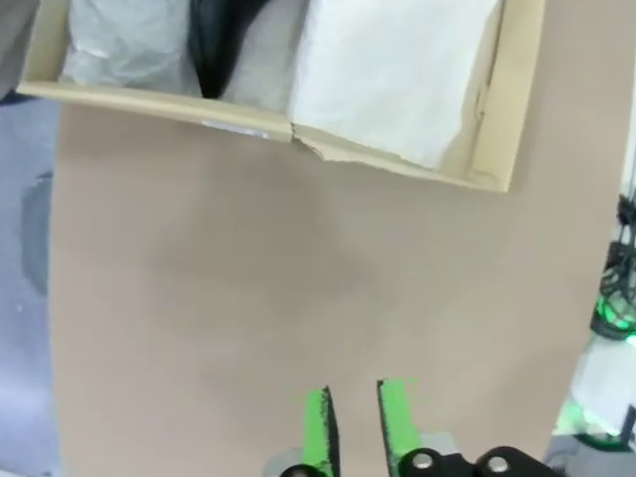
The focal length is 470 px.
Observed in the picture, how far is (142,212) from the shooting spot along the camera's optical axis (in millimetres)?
432

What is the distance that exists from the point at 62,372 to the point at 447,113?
1.536 ft

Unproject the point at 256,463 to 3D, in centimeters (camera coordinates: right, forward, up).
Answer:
(-7.2, 49.2, -25.2)

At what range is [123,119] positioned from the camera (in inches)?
16.33

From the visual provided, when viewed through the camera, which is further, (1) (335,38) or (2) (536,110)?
(2) (536,110)

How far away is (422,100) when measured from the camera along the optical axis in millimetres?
380

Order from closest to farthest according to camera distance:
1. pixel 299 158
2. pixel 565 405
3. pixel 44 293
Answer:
pixel 299 158 < pixel 565 405 < pixel 44 293

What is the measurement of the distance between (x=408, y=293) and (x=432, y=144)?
0.508 feet

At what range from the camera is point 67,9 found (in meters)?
0.322

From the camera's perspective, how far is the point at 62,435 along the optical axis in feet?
1.525

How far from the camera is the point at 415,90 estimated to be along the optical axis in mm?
374

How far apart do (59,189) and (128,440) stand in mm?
283

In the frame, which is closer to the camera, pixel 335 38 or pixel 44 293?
pixel 335 38

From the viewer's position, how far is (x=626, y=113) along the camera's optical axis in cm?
45.8

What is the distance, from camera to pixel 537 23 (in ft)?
1.295

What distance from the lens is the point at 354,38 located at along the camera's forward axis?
328 millimetres

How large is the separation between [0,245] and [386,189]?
1296mm

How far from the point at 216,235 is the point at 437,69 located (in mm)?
251

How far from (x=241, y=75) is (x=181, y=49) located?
2.31 inches

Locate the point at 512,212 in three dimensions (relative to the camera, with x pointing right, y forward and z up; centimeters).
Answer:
(20.2, 46.6, 2.9)

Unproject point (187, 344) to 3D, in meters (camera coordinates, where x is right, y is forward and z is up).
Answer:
(-0.132, 0.460, -0.105)

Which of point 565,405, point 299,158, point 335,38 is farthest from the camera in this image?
point 565,405

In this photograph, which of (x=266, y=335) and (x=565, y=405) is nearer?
(x=266, y=335)
